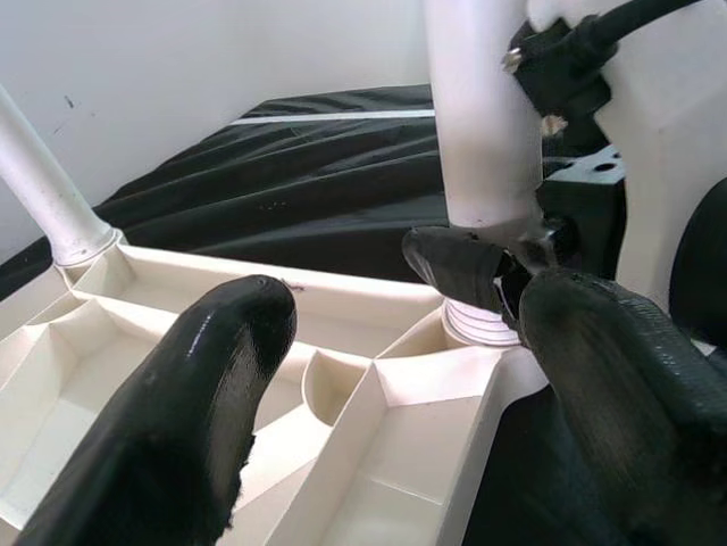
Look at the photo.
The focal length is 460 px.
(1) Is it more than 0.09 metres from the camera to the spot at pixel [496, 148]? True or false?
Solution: True
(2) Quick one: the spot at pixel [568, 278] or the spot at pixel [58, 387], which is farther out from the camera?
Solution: spot at pixel [58, 387]
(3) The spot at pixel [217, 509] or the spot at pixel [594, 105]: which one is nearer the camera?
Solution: spot at pixel [217, 509]
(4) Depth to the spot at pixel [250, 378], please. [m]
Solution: 0.076
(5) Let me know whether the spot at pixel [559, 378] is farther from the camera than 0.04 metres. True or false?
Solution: True
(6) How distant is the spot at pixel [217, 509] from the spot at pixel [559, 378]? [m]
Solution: 0.059
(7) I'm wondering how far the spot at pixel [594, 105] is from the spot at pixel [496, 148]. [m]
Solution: 0.061
